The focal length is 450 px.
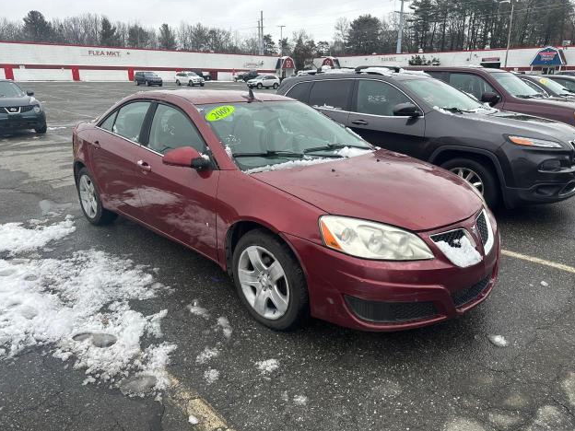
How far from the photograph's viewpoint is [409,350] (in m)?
2.82

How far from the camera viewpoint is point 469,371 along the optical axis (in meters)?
2.62

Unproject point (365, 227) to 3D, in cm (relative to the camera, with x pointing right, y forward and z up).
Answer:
(45, 258, -7)

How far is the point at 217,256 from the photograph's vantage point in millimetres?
3377

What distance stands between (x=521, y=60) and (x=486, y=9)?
2734cm

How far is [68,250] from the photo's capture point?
436 centimetres

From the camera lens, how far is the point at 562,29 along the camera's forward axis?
61.7m

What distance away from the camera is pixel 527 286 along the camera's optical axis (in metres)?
3.64

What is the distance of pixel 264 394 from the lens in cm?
244

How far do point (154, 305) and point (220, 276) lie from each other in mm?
667

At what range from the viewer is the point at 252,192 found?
299 centimetres

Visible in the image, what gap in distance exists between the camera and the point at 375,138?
5.97 meters

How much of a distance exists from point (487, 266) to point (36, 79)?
56.5 m

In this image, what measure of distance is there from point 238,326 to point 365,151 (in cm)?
185

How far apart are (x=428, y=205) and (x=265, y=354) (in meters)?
1.38

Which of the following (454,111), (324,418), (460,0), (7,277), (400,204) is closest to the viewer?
(324,418)

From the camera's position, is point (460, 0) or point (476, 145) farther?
point (460, 0)

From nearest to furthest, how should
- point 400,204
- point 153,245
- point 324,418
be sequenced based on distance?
1. point 324,418
2. point 400,204
3. point 153,245

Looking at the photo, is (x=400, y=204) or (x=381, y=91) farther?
(x=381, y=91)

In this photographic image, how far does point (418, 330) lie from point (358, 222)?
97 cm

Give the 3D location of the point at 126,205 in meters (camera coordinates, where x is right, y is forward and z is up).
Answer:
(-1.56, 4.31, 0.09)

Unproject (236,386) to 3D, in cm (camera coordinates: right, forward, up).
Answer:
(-29, 251, -96)

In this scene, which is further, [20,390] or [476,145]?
[476,145]
